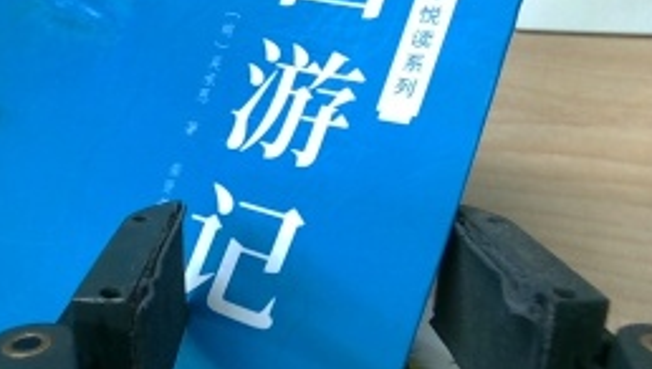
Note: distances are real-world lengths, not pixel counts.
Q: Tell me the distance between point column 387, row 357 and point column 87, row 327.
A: Around 4.8 centimeters.
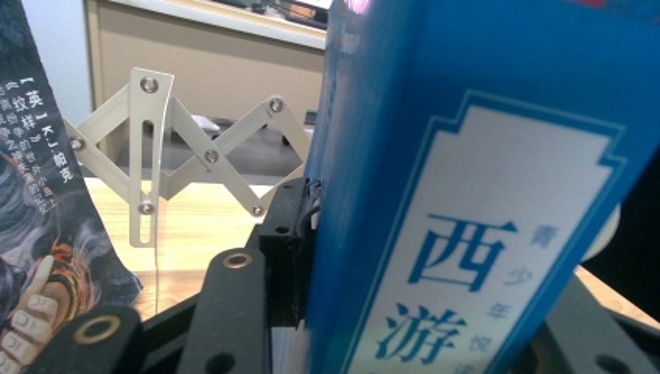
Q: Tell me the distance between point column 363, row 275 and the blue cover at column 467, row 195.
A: Around 1.9 centimeters.
